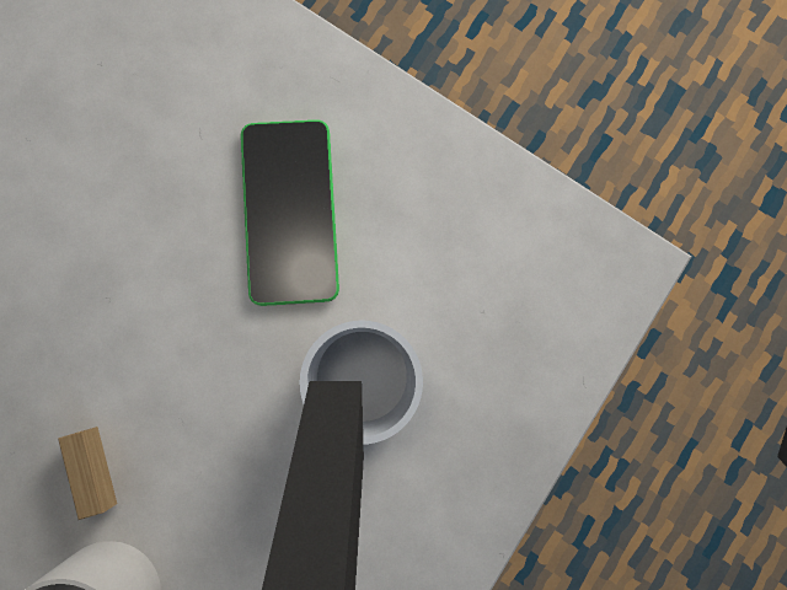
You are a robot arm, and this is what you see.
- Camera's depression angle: 85°
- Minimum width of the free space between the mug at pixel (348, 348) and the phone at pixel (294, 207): 0.9 inches
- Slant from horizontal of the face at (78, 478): 0°
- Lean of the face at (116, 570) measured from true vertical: 0°
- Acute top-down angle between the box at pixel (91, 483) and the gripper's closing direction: 74°
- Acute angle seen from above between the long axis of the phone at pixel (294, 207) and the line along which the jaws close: 86°
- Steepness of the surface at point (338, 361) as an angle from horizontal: 0°
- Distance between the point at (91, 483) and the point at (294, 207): 9.8 inches
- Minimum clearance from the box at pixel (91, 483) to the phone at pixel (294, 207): 5.9 inches
